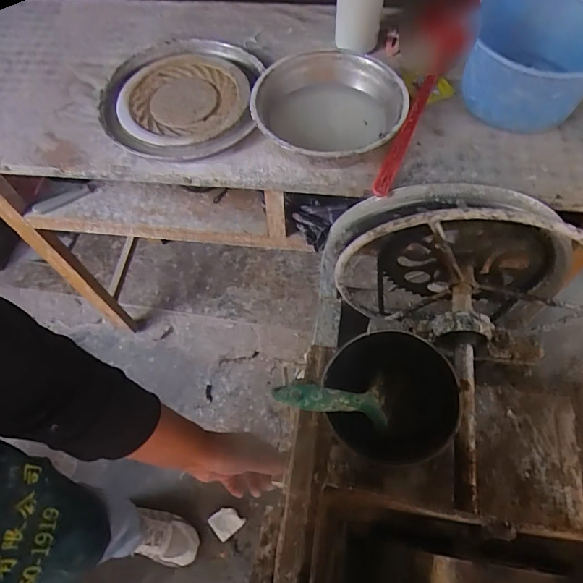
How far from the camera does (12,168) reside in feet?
1.988

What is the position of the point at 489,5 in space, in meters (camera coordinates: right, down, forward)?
(0.247, -0.357, 0.553)

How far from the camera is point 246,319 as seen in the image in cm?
126.5

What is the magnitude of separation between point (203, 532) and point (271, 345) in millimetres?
487

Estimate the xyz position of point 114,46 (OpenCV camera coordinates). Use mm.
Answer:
(-278, -385, 698)

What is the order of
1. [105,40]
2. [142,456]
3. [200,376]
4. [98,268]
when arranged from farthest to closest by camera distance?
1. [98,268]
2. [200,376]
3. [105,40]
4. [142,456]

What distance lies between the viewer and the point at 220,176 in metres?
0.577

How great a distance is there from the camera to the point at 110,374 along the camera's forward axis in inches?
17.52

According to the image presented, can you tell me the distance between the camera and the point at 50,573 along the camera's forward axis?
62.5 centimetres

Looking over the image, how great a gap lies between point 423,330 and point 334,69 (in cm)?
36.9

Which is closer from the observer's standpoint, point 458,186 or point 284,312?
point 458,186

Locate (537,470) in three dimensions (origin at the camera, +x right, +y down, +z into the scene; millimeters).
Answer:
(266, 194, 481)

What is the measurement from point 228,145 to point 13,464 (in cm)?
48.8

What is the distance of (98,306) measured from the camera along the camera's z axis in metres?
1.091

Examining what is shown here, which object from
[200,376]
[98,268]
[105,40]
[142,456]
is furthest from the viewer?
[98,268]

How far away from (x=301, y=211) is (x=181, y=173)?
19.5 centimetres

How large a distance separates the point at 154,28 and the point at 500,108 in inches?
20.85

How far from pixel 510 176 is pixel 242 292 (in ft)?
2.810

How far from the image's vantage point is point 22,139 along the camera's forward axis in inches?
24.40

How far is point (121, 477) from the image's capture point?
3.638 ft

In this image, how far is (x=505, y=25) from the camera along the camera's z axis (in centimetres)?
56.7

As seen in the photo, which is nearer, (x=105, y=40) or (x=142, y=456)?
(x=142, y=456)

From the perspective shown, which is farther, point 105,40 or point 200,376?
point 200,376
